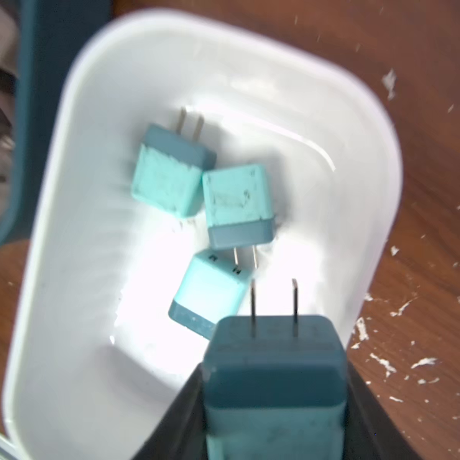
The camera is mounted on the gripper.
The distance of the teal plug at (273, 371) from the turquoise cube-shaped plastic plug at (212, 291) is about 0.10 metres.
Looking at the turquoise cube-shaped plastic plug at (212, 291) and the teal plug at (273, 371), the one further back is the turquoise cube-shaped plastic plug.
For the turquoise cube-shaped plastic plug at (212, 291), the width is 0.04 metres.
